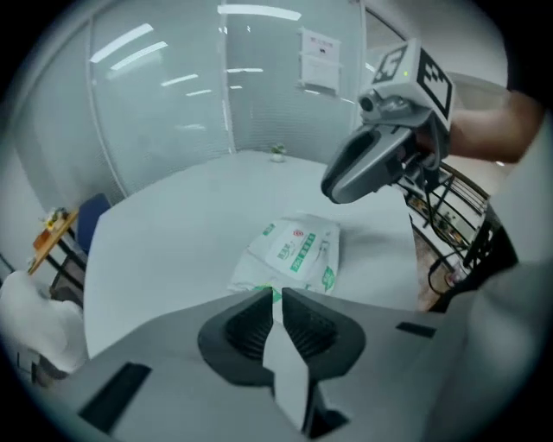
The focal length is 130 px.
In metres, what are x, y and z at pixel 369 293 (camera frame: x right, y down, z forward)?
(0.152, 0.120, 0.172)

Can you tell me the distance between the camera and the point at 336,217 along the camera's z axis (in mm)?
320

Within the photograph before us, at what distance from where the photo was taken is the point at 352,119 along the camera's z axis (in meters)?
0.948

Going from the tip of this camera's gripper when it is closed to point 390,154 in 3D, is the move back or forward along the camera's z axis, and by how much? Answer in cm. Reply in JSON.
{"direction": "back", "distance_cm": 2.9}

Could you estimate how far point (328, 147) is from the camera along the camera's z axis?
109.3cm

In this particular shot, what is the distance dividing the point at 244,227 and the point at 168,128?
1.091 metres

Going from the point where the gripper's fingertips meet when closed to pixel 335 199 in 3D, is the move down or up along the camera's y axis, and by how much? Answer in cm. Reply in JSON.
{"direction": "up", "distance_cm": 7.5}

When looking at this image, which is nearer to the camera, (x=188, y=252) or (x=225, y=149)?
(x=188, y=252)

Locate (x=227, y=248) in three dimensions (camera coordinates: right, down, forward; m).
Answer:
(-0.101, 0.056, 0.255)

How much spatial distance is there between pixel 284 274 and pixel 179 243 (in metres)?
0.251

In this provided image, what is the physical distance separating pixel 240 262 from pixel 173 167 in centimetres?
118.6

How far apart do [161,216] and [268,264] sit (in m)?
0.391

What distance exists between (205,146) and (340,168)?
1.095m

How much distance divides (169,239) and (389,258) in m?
0.502

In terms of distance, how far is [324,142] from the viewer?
1056mm

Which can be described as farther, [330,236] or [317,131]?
[317,131]

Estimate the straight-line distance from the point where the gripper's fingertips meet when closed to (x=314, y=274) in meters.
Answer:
0.100

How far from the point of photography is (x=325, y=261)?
20.5 cm

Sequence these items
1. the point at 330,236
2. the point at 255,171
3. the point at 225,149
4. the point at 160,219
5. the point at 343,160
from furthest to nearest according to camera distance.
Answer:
the point at 225,149, the point at 255,171, the point at 160,219, the point at 330,236, the point at 343,160

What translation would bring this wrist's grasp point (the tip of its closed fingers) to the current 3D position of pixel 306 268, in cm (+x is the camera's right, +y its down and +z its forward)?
(3.8, 2.2, 8.4)

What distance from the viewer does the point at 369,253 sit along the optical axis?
23.1 centimetres

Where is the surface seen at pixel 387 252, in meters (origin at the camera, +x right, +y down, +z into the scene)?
(0.239, 0.068, 0.228)

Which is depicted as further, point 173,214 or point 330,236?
point 173,214

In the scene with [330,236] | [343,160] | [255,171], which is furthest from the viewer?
[255,171]

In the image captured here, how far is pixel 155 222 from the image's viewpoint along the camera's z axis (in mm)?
317

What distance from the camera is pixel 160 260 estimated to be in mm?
223

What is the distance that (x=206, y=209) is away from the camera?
357mm
